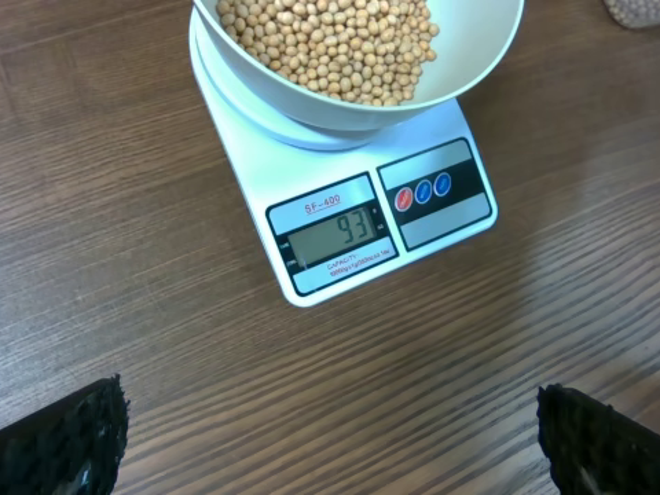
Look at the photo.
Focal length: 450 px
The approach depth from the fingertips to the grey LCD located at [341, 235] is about 17 cm.
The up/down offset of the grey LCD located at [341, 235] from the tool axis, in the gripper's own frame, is 4 cm down.
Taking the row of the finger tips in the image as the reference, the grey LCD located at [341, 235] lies above it.
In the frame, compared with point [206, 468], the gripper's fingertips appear higher.
